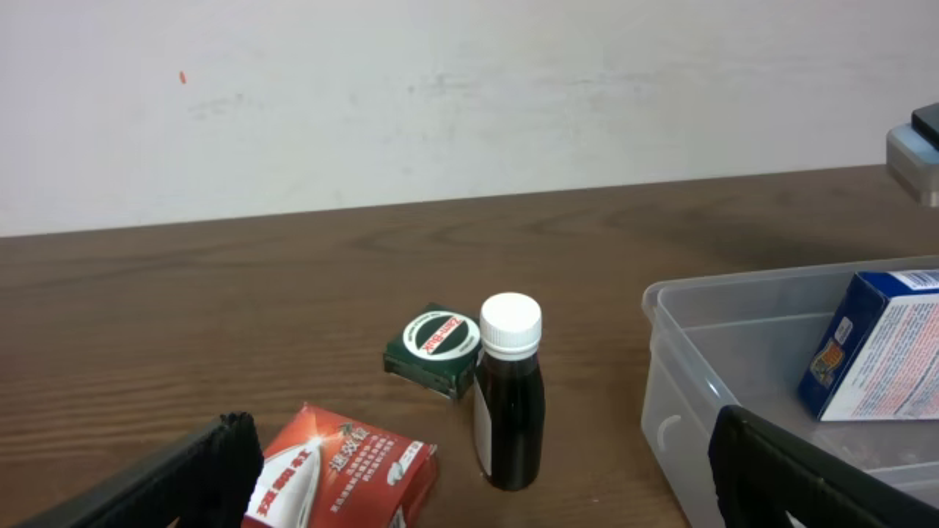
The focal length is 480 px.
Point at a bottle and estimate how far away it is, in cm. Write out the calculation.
Pixel: (509, 386)
Opposite edges: (474, 392), (543, 392)
Span in pixels = 543 - 474 = 69 px
Actual span ~ 3.6 cm
Depth = focal length * actual span / span in pixels = 480 * 3.6 / 69 = 25.0 cm
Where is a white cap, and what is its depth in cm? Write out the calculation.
Pixel: (509, 317)
Opposite edges: (510, 294), (510, 360)
Span in pixels = 360 - 294 = 66 px
Actual span ~ 3.2 cm
Depth = focal length * actual span / span in pixels = 480 * 3.2 / 66 = 23.3 cm
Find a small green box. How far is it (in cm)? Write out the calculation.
Pixel: (432, 352)
Opposite edges: (421, 384), (451, 311)
Span in pixels = sqrt((451 - 421)**2 + (384 - 311)**2) = 79 px
Actual span ~ 6.0 cm
Depth = focal length * actual span / span in pixels = 480 * 6.0 / 79 = 36.5 cm
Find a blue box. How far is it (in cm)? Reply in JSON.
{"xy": [872, 374], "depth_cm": 27.2}
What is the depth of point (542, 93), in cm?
55.8
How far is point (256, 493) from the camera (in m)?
0.234
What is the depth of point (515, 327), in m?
0.222
